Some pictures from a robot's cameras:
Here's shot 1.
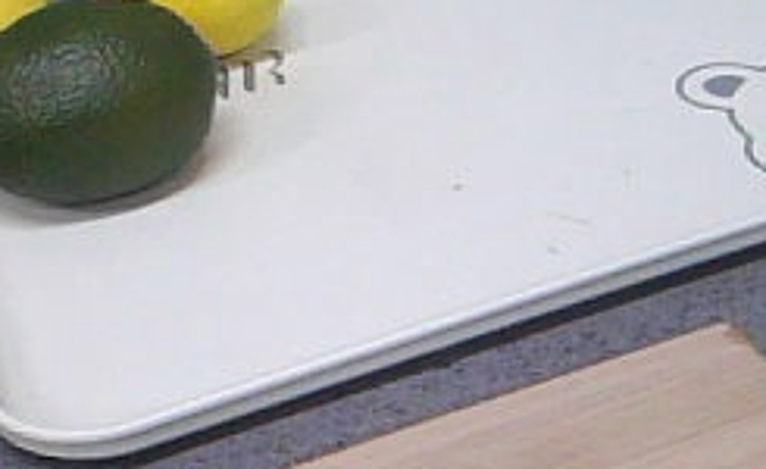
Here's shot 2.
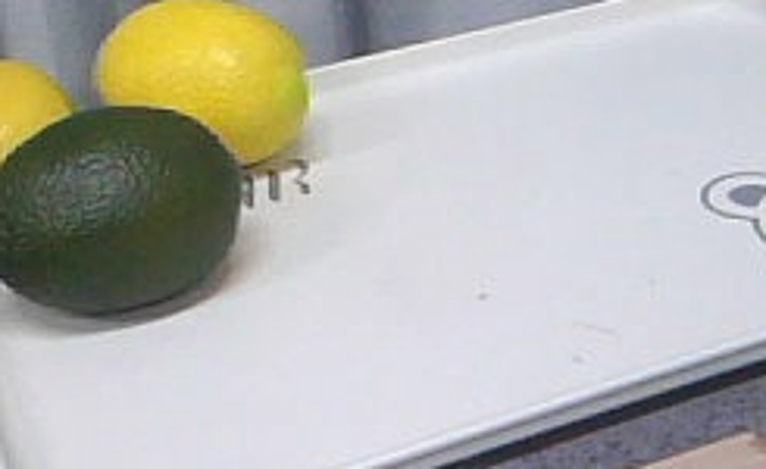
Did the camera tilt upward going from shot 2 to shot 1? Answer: No
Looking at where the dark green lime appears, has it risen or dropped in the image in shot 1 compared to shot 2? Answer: Risen
